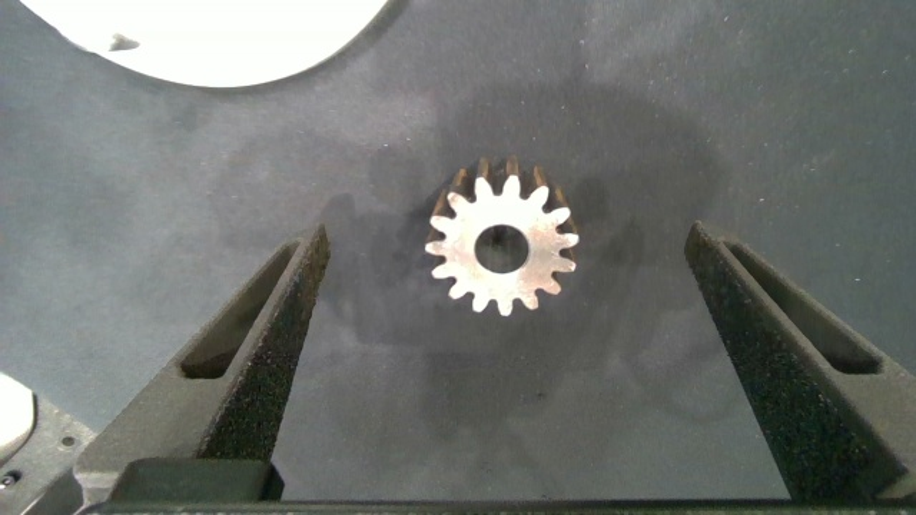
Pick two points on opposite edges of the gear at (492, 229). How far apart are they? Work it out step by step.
True span ~ 4.1 cm
Edges: (452, 184), (548, 292)
Span in the image = sqrt((548 - 452)**2 + (292 - 184)**2) = 144 px
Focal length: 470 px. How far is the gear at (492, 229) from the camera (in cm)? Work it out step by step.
Depth = focal length * true span / span in the image = 470 * 4.1 / 144 = 13.4 cm
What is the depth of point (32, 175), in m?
0.156
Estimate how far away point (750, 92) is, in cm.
12.9
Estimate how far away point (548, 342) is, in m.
0.170
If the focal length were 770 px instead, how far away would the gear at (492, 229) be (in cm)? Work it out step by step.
Depth = focal length * true span / span in the image = 770 * 4.1 / 144 = 21.9 cm
